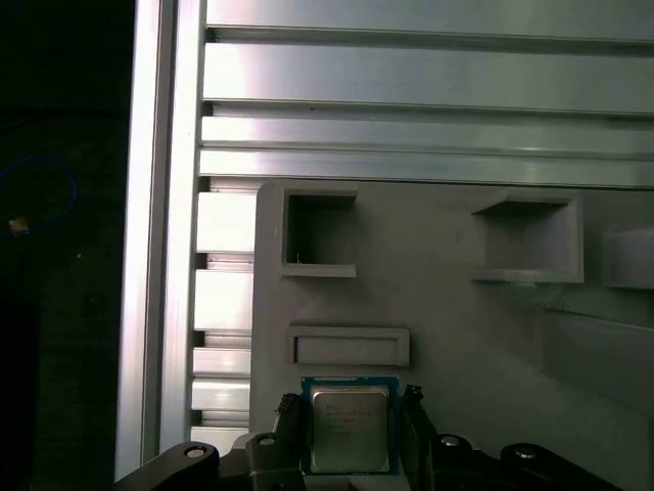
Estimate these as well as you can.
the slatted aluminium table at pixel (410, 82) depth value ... 21.5 centimetres.
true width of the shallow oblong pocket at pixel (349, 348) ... 1.8 centimetres.
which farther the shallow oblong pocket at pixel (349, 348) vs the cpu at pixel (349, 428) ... The shallow oblong pocket.
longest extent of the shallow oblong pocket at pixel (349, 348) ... 5.7 centimetres.
